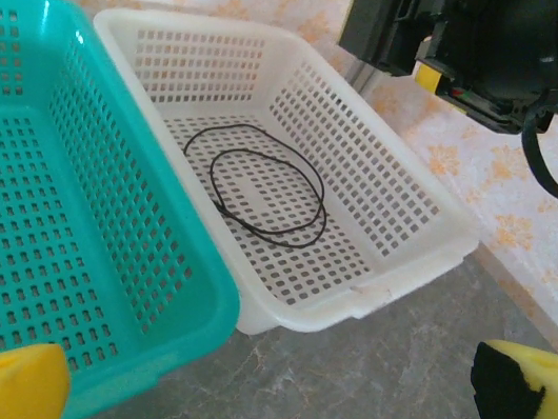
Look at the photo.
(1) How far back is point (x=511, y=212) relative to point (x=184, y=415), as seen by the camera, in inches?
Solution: 11.6
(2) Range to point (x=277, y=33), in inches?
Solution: 19.9
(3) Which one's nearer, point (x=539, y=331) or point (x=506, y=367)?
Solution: point (x=506, y=367)
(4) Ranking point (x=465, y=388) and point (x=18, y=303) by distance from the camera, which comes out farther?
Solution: point (x=465, y=388)
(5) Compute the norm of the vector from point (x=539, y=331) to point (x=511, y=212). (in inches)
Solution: 6.2
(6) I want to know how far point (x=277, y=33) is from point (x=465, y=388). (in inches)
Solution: 17.4
